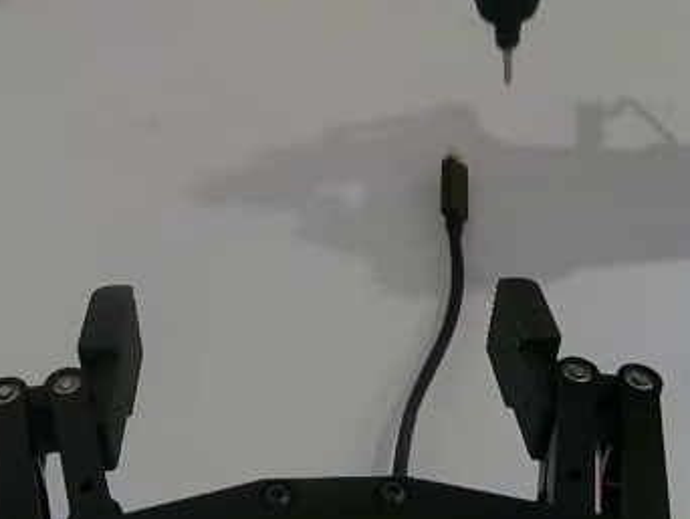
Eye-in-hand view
Going by depth from the camera, is the spot at pixel <602, 384> the nearer one relative to the spot at pixel <204, 509>? True or false?
False
Which is at less depth: the spot at pixel <517, 342> or the spot at pixel <374, 503>?
The spot at pixel <374, 503>
How far into the scene is the spot at pixel <107, 312>, counting from the camera?
Approximately 16.8 cm
Please tell me the depth of the spot at pixel <87, 384> as seen from the camera.
Approximately 15.3 cm
i need the depth for the spot at pixel <569, 431>
Approximately 14.8 cm
